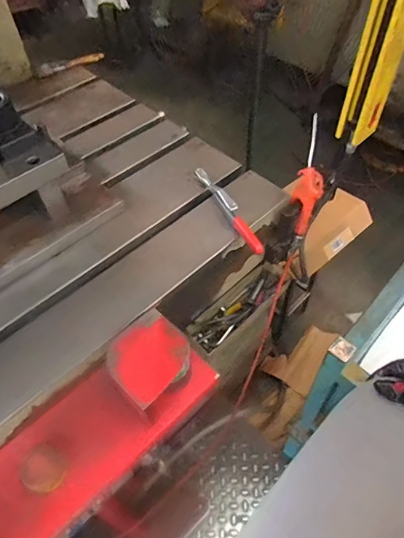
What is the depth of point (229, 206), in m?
0.788
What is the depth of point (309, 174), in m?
0.811
